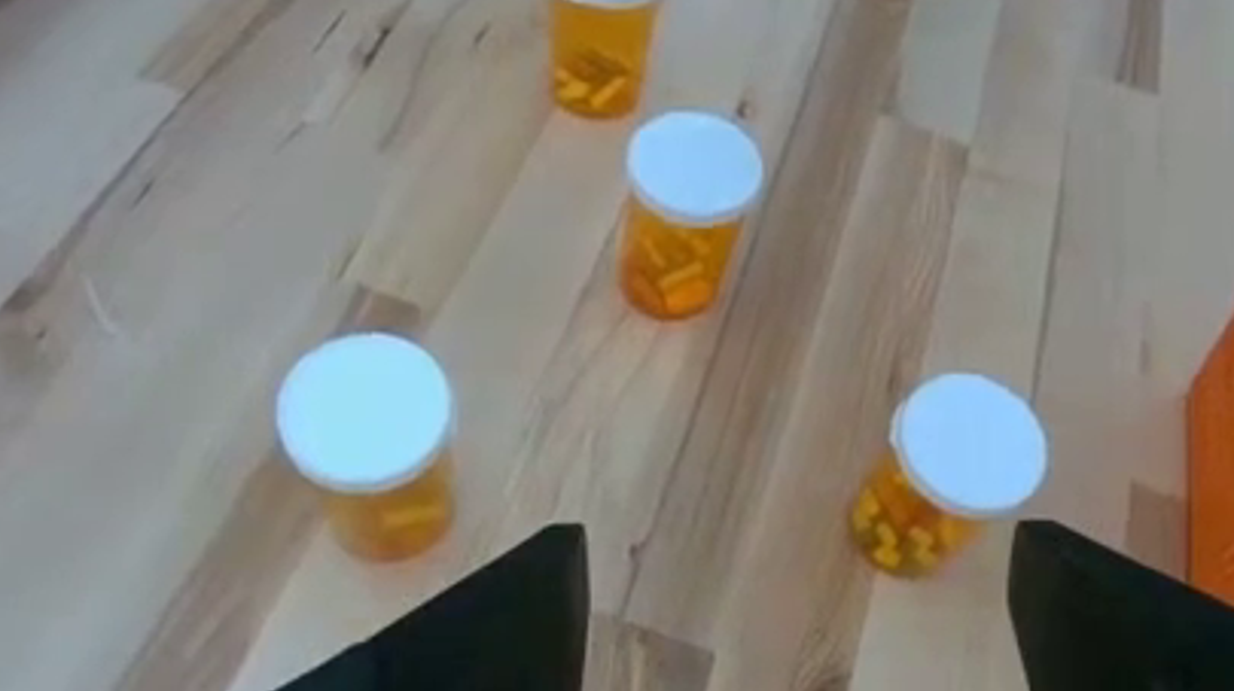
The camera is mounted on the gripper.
> Distance of the pill bottle located at (961,473) from the lens (cm)? Round it. Spell it out.
Twenty-eight centimetres.
> how far is the white cap located at (364,412) from the pill bottle located at (961,473) in real life
(Unit: cm) Round it. Spell it out.
Seventeen centimetres.
> How wide is the white cap located at (364,412), so I know how far to open the claw (cm)? Round it. Spell it out.
Four centimetres.
> From this photo, how wide is the pill bottle located at (961,473) (cm)? Round it. Spell it out.
Four centimetres.
> i need the depth for the white cap located at (364,412)
(Unit: cm) Round it. Spell it out.
Twenty-six centimetres.
